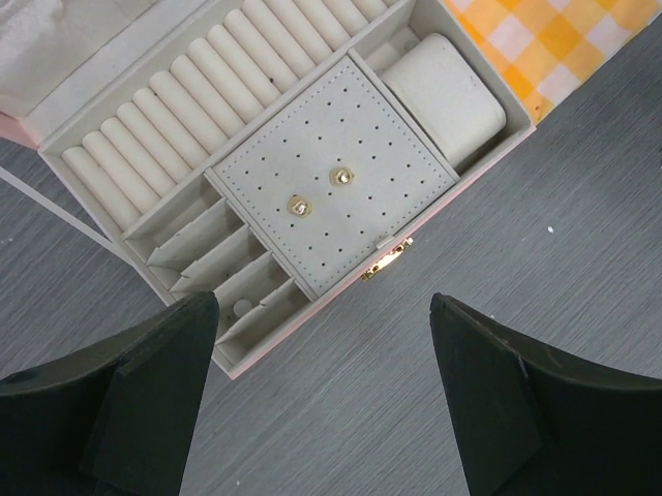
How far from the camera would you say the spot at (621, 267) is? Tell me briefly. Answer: 31.4 centimeters, roughly.
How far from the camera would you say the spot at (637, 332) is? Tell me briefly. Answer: 31.6 centimeters, roughly.
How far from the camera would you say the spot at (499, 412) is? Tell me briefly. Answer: 8.9 centimeters, roughly.
